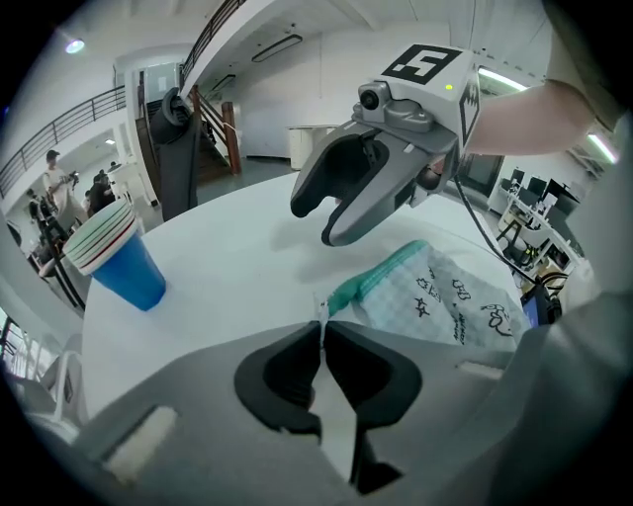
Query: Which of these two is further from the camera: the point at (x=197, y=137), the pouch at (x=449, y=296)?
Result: the point at (x=197, y=137)
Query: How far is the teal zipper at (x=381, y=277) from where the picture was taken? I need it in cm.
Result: about 12.8 centimeters
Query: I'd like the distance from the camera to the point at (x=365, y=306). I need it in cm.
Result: about 11.1 centimeters
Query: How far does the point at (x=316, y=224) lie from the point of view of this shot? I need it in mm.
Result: about 224 millimeters
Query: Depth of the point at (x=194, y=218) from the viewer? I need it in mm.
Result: about 240 millimeters
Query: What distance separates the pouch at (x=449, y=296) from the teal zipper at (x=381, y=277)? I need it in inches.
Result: about 2.9 inches
